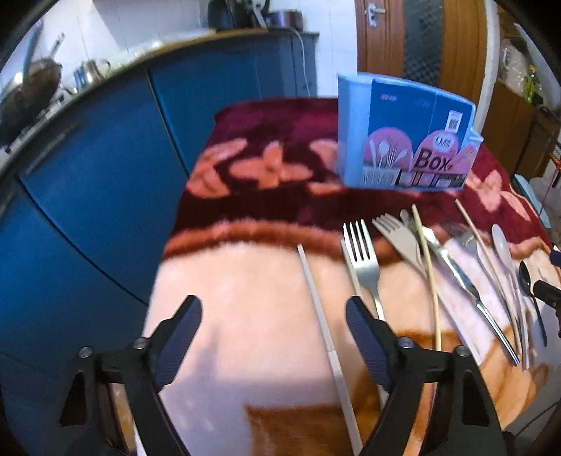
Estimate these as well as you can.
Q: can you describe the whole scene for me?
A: a gripper with black jaws is reaching over a table covered in a dark red, orange and pale patterned cloth. forks, spoons and thin sticks are laid out in the middle and on the right, with a blue box near the back. behind and to the left there are blue cabinets and a counter with kitchen items on it.
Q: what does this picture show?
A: a table covered with a floral cloth, with cutlery, thin sticks and a blue box on it, seen from a robot gripper's camera.
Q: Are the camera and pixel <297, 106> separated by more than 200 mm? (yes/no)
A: yes
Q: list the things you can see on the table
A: blue box, forks, spoons, thin sticks, patterned cloth
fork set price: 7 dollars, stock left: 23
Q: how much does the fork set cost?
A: the fork set costs 7 dollars.
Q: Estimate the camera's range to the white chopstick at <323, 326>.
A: 138 mm
